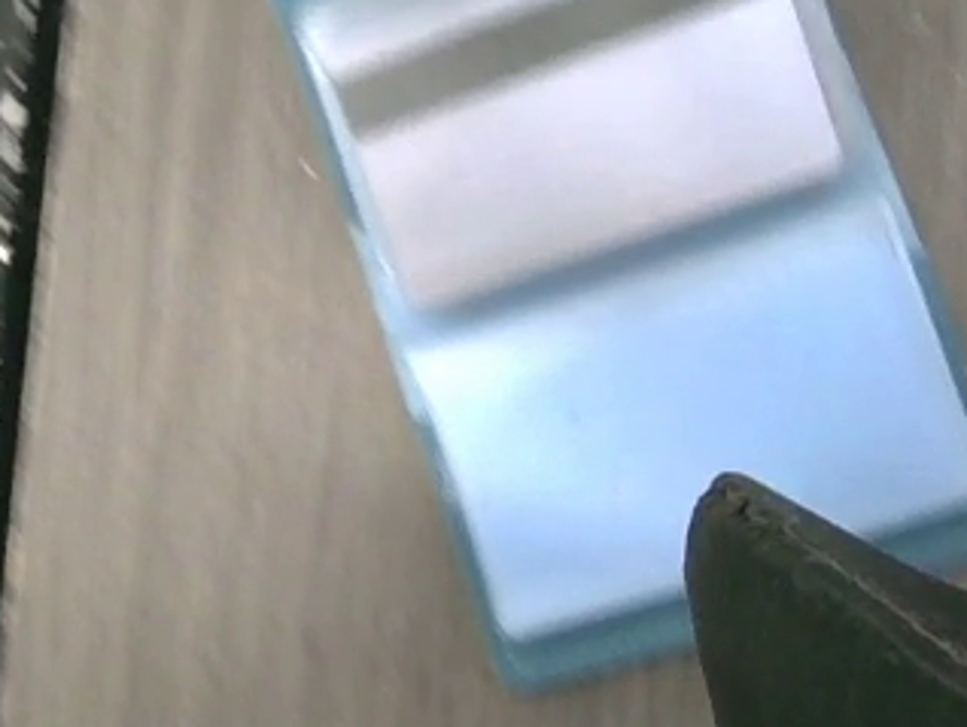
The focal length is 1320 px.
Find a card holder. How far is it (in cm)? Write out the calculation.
Location: (637, 241)
Edge pixels: (391, 343), (883, 158)
Size in pixels = sqrt((883 - 391)**2 + (343 - 158)**2) = 526 px
Real size ~ 10.0 cm
Distance from the camera = focal length * real size / size in pixels = 1320 * 10.0 / 526 = 25.1 cm
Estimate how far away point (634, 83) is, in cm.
24.8
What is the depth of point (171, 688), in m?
0.28
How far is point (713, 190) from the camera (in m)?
0.25
